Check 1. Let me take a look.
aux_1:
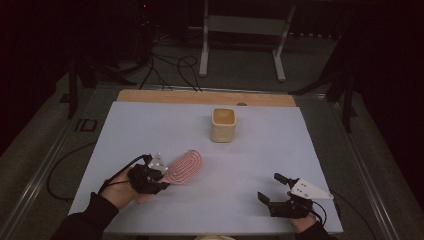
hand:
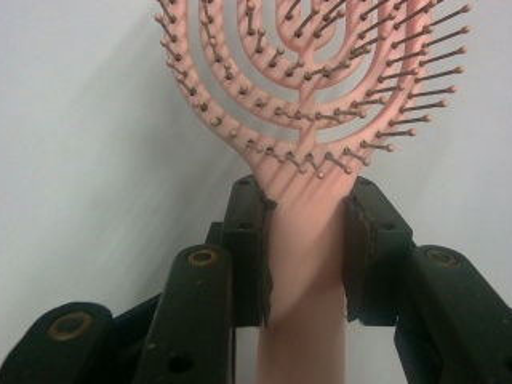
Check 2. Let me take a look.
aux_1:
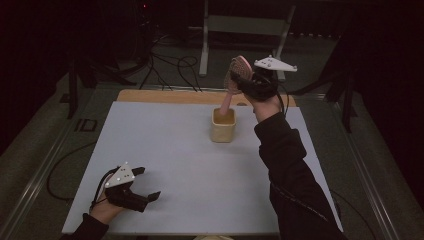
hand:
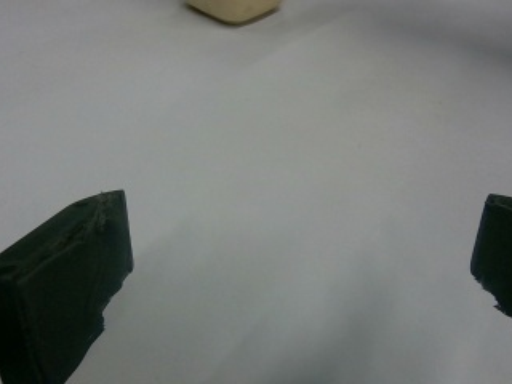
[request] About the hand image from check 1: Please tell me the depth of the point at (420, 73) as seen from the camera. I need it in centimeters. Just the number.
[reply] 8.1
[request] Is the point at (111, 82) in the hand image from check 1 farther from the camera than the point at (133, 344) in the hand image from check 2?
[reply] yes
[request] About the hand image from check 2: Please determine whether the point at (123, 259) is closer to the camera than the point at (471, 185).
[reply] yes
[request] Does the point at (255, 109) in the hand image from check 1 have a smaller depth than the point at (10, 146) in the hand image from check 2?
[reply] yes
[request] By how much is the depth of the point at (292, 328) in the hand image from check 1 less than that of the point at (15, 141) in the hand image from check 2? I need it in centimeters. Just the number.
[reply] 12.0
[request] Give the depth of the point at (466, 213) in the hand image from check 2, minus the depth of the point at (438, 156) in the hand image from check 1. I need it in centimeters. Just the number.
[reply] 2.8
